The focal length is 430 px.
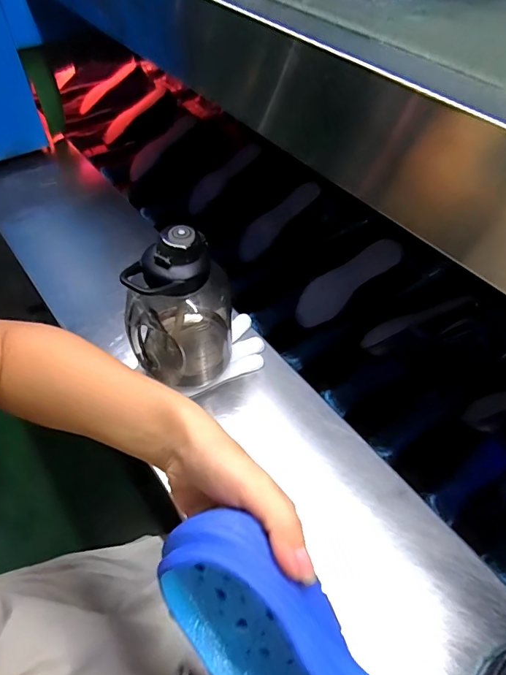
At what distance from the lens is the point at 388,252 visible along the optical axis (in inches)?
27.53

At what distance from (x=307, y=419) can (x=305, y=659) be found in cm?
37.2

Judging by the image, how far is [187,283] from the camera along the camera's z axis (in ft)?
1.497

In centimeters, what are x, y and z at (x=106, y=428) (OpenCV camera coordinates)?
(-10.1, 6.3, 29.9)

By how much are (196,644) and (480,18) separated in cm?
53.4

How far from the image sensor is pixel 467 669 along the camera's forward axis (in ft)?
1.366

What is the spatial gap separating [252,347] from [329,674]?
44.6cm

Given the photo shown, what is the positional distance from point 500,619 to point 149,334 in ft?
1.687

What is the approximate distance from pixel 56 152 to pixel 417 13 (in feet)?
2.488

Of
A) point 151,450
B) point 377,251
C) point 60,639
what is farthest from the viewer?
point 377,251

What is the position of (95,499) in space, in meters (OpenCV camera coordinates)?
(-0.382, 0.391, 1.055)

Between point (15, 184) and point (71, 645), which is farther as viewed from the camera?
point (15, 184)

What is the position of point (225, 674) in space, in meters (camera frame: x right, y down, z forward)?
(-0.015, 0.183, 0.240)

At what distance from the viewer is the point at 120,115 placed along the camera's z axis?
3.130 ft

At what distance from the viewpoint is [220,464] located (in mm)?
243

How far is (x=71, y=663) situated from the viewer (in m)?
0.331

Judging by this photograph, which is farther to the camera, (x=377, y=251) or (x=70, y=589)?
(x=377, y=251)

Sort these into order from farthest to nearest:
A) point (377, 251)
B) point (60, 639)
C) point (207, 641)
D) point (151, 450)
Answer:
point (377, 251) → point (60, 639) → point (151, 450) → point (207, 641)

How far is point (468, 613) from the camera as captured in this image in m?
0.449

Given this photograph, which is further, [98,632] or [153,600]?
[153,600]

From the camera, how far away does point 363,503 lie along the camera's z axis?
0.510 metres

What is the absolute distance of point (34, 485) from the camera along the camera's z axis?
104.8 cm

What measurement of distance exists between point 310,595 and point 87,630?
0.817ft
